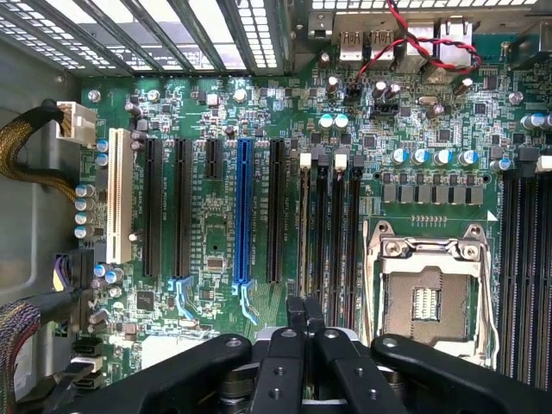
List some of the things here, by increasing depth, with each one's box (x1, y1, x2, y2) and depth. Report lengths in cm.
- braided cable bundle: [0, 100, 76, 202]; 16.1 cm
- black expansion slot: [344, 155, 364, 329]; 20.3 cm
- black memory slot: [532, 175, 552, 391]; 20.4 cm
- black expansion slot: [499, 176, 552, 390]; 20.4 cm
- white power connector: [56, 101, 97, 147]; 21.1 cm
- white PCI slot: [106, 129, 134, 264]; 21.1 cm
- blue expansion slot: [234, 138, 254, 285]; 21.2 cm
- black expansion slot: [267, 139, 285, 283]; 21.2 cm
- black memory slot: [328, 171, 345, 326]; 21.2 cm
- black expansion slot: [204, 138, 223, 180]; 21.3 cm
- black memory slot: [298, 168, 311, 297]; 21.4 cm
- green motherboard: [82, 35, 552, 384]; 21.4 cm
- black expansion slot: [311, 154, 329, 304]; 21.4 cm
- black expansion slot: [172, 139, 192, 278]; 21.6 cm
- black expansion slot: [142, 139, 163, 277]; 21.9 cm

